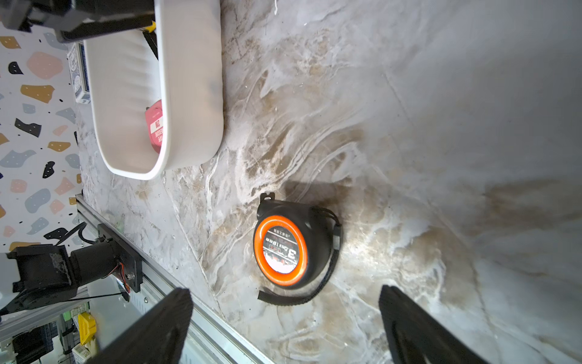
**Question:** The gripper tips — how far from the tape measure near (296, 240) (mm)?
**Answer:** 40 millimetres

